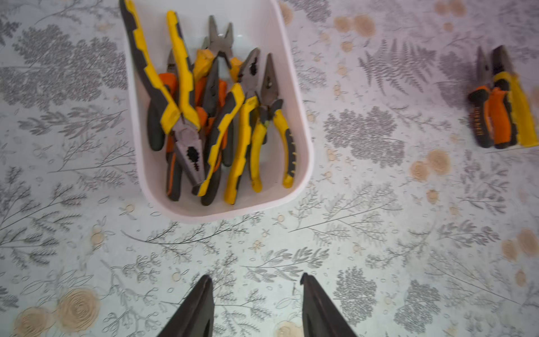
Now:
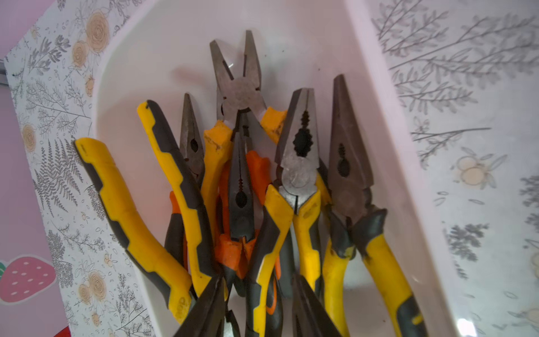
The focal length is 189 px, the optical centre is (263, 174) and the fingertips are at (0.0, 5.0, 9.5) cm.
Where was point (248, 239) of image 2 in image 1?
[211, 115]
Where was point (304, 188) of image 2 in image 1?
[250, 90]
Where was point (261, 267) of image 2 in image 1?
[222, 120]
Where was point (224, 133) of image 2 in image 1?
[210, 55]
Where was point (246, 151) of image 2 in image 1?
[217, 74]
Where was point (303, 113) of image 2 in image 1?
[255, 57]
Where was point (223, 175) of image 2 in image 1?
[202, 78]
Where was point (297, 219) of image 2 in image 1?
[244, 105]
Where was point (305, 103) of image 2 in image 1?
[256, 54]
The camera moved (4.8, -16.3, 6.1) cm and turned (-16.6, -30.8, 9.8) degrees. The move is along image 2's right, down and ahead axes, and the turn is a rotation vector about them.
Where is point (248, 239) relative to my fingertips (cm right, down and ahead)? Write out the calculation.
In image 1: (211, 115)
Lens distortion: small
Corrected for the turn = (211, 115) rotated by (16.6, 30.8, -9.8) degrees = (299, 50)
Disparity in y = 50 - 239 = -189 px
Pixels from centre = 50 - 174 = -124 px
Depth = (focal length * move down - pixels from centre * move ahead) / disparity = (189 * (-16.3) - (-124) * 6.1) / (-189) = (-3080.7 - (-756.4)) / (-189) = -2324.3 / (-189) = 12.3 cm
Right of the camera ~ -0.9 cm
Down from the camera ~ 3.9 cm
Offset = (right, down, depth) - fingertips = (-0.9, 3.9, 12.3) - (0.0, 5.0, 9.5) = (-0.9, -1.1, 2.8) cm
Would closing now pinch that exact spot? no
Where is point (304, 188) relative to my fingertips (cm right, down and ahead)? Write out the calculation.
In image 1: (250, 90)
Lens distortion: small
Corrected for the turn = (250, 90) rotated by (16.6, 30.8, -9.8) degrees = (342, -9)
Disparity in y = -9 - 188 = -197 px
Pixels from centre = -9 - 174 = -183 px
Depth = (focal length * move down - pixels from centre * move ahead) / disparity = (189 * (-16.3) - (-183) * 6.1) / (-197) = (-3080.7 - (-1116.3)) / (-197) = -1964.4 / (-197) = 10.0 cm
Right of the camera = (x - centre x) * depth / focal length = (304 - 263) * 10.0 / 189 = 2.2 cm
Down from the camera = (y - centre y) * depth / focal length = (188 - 174) * 10.0 / 189 = 0.7 cm
Offset = (right, down, depth) - fingertips = (2.2, 0.7, 10.0) - (0.0, 5.0, 9.5) = (2.2, -4.3, 0.5) cm
Would closing now pinch that exact spot? no
